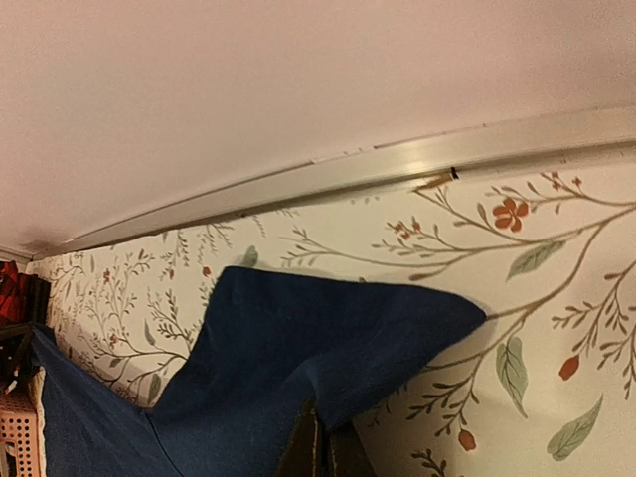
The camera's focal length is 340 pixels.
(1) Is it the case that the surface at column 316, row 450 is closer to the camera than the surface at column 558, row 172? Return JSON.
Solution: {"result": true}
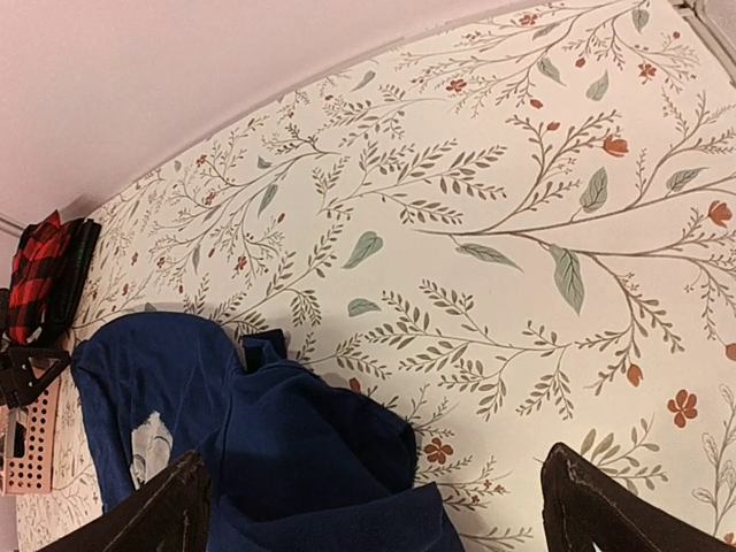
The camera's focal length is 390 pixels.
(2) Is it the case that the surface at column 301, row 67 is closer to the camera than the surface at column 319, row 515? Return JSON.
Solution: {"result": false}
